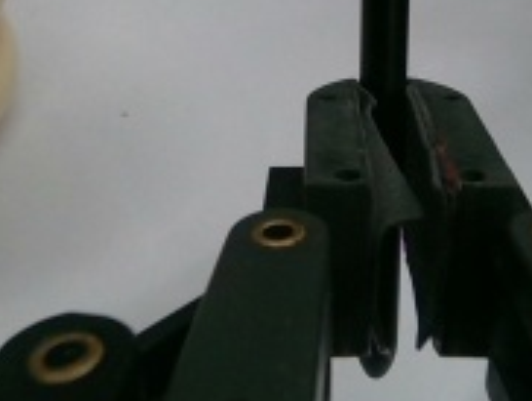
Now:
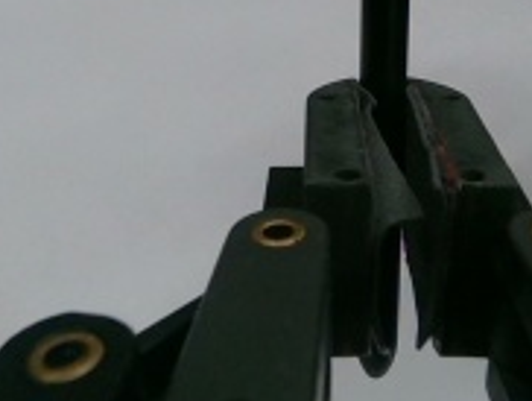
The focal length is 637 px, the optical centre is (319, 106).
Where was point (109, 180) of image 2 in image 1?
[268, 30]
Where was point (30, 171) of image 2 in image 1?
[199, 14]
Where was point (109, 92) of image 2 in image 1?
out of view
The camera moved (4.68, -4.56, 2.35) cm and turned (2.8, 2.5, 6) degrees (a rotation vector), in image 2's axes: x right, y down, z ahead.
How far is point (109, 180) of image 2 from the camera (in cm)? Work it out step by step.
Same point in image 1: (268, 30)
Lens distortion: small
Without the rotation = (268, 30) rotated by (-2.8, -2.5, -6) degrees = (234, 68)
Shift in x = 234 − 109 = 125 px
Pixels from centre = 234 − 319 = -85 px
Depth = (focal length × move right − pixels from centre × move ahead) ÷ shift = (637 × 4.68 − (-85) × 2.35) ÷ 125 = (2981.16 − (-199.75)) ÷ 125 = 3180.91 ÷ 125 = 25.4 cm
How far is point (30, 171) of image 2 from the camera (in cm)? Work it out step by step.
Same point in image 1: (199, 14)
Lens distortion: small
Without the rotation = (199, 14) rotated by (-2.8, -2.5, -6) degrees = (163, 59)
Shift in x = 163 − 30 = 133 px
Pixels from centre = 163 − 319 = -156 px
Depth = (focal length × move right − pixels from centre × move ahead) ÷ shift = (637 × 4.68 − (-156) × 2.35) ÷ 133 = (2981.16 − (-366.6)) ÷ 133 = 3347.76 ÷ 133 = 25.2 cm
